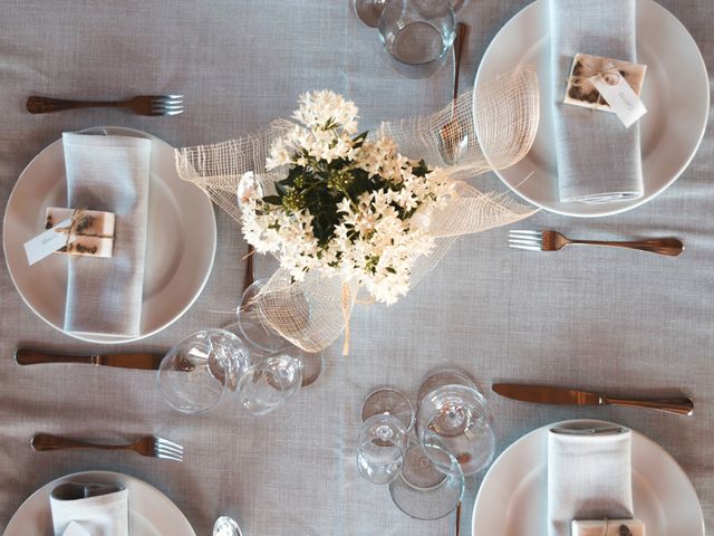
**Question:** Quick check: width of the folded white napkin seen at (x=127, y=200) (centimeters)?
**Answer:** 9.3 centimeters

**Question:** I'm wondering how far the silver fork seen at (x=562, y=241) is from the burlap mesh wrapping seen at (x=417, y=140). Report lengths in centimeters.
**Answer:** 20.7 centimeters

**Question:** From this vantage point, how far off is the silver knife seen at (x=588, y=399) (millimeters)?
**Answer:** 1099 millimeters

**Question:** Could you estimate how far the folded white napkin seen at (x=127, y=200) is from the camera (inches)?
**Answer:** 43.8 inches

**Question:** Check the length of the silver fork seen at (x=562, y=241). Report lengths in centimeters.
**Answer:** 20.3 centimeters

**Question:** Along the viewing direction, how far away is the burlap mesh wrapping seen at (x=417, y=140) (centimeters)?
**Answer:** 109.1 centimeters

